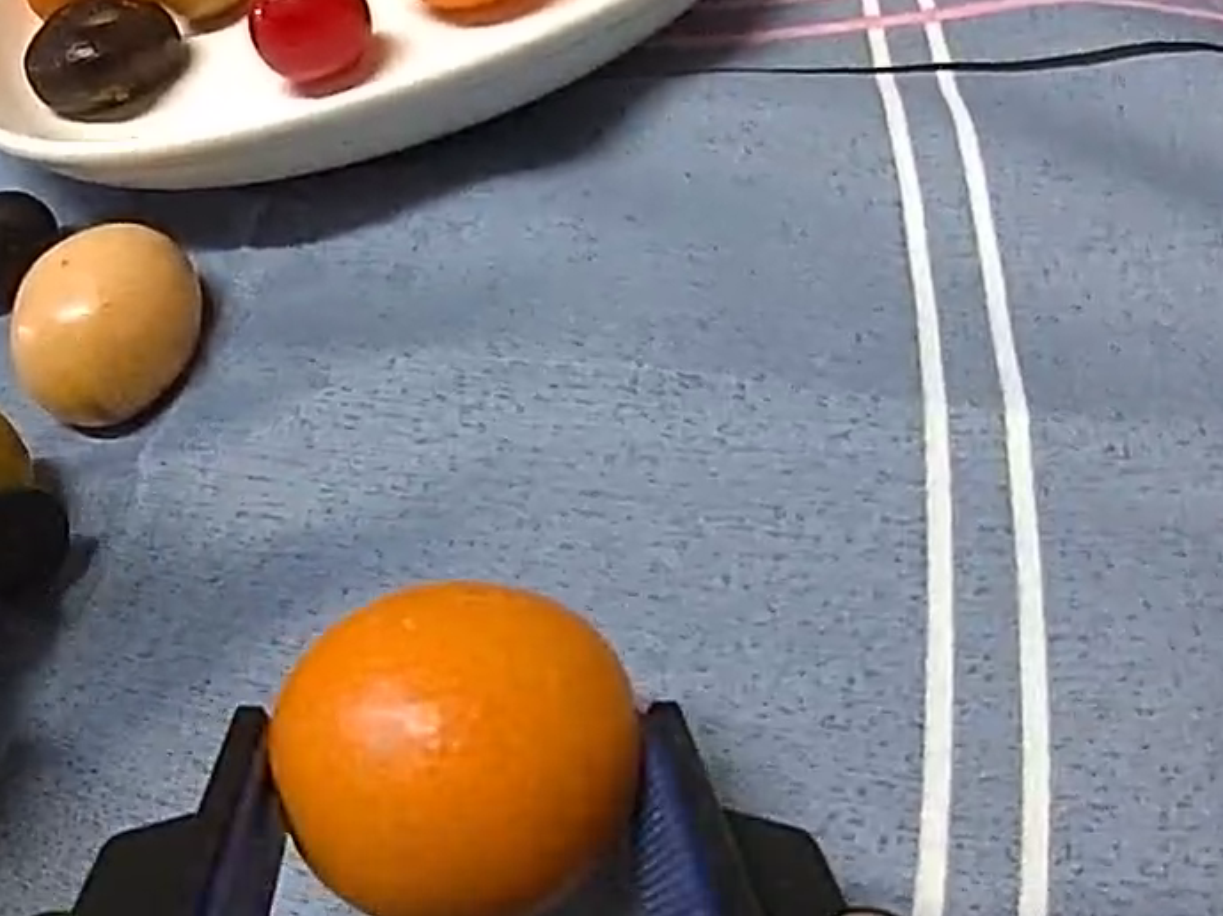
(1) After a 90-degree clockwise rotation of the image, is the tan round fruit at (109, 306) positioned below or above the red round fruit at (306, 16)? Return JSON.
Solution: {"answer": "above"}
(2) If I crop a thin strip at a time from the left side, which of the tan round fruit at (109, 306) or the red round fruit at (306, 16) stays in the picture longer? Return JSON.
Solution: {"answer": "the red round fruit"}
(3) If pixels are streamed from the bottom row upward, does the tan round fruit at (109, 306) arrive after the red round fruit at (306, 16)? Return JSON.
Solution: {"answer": "no"}
